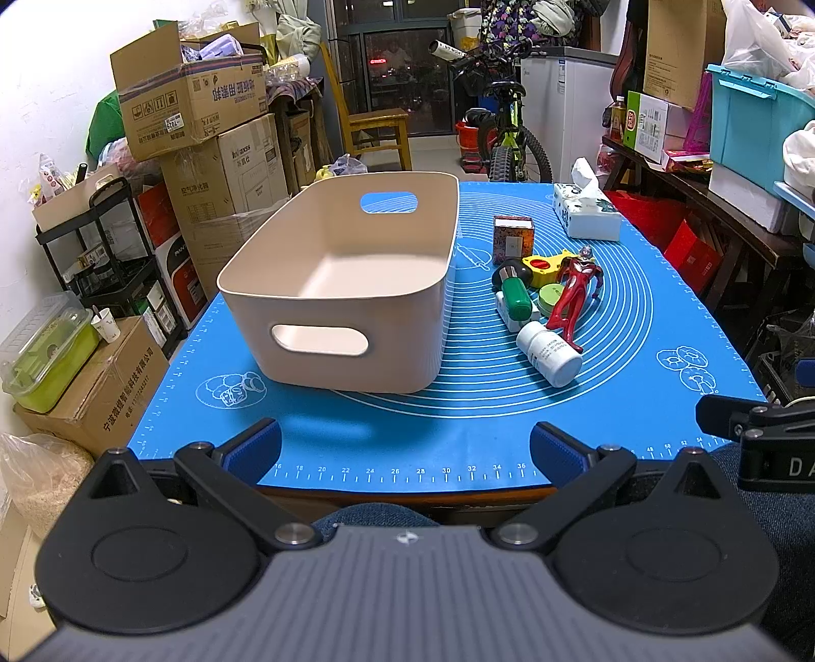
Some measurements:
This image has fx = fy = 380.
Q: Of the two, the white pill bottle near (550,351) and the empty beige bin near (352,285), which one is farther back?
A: empty beige bin
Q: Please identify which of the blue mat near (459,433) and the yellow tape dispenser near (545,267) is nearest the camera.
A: blue mat
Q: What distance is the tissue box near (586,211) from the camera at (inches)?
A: 20.6
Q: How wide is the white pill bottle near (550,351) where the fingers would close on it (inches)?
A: 1.5
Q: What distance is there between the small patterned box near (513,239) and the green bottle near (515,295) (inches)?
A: 5.5
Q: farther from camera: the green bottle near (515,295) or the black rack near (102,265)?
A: black rack
